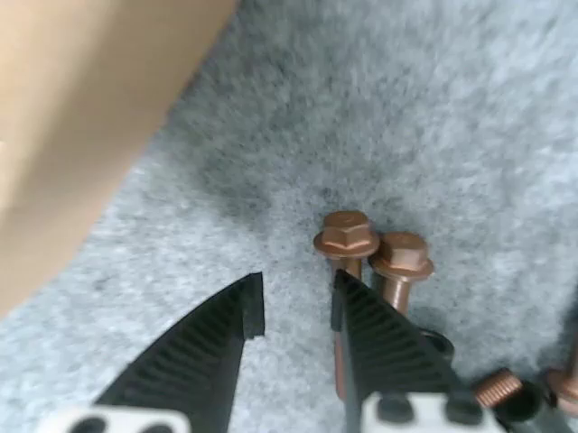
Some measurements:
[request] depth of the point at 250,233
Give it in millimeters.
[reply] ~141 mm
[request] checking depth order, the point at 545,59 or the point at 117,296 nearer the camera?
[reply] the point at 545,59
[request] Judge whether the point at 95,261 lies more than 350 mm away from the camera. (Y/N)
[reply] N
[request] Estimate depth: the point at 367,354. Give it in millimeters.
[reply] ~91 mm
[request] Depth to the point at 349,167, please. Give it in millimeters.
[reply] ~133 mm
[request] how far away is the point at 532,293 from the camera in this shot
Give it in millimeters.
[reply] ~144 mm
